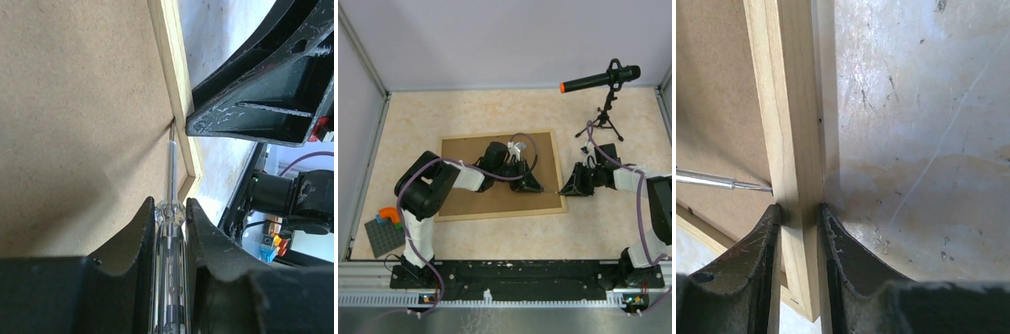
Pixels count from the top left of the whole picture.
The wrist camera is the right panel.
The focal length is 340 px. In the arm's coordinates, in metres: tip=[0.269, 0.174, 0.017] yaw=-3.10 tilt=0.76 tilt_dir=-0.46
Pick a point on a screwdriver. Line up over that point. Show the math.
Screwdriver: pixel (699, 179)
Going straight down, the gripper lands at: (810, 204)
Offset right in the picture ~ -0.053 m
Offset up in the picture ~ 0.002 m
Picture right, in the arm's axes = (cos(yaw), sin(yaw)) = (cos(-3.10), sin(-3.10)) = (-0.999, -0.042)
Picture up, in the arm's axes = (-sin(yaw), cos(yaw)) = (0.042, -0.999)
Move = offset right * picture right + offset up * picture up = -0.053 * (-0.999, -0.042) + 0.002 * (0.042, -0.999) = (0.053, 0.000) m
New position = tip + move = (0.269, 0.174) + (0.053, 0.000) = (0.322, 0.174) m
Distance to move = sqrt(0.053**2 + 0.000**2) = 0.053 m
Lined up to begin with (within 0.02 m)? 0.053 >= 0.02, so no
